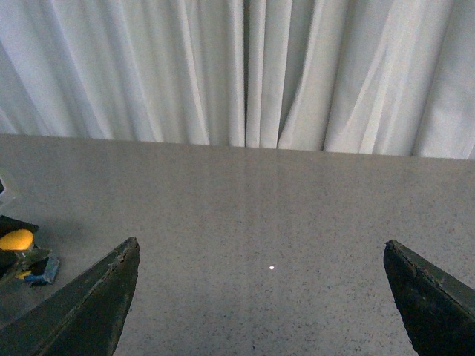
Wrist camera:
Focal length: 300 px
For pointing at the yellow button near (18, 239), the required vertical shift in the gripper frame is down.
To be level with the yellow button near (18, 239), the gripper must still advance 18.1 cm.
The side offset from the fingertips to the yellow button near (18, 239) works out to 26.0 cm to the left.
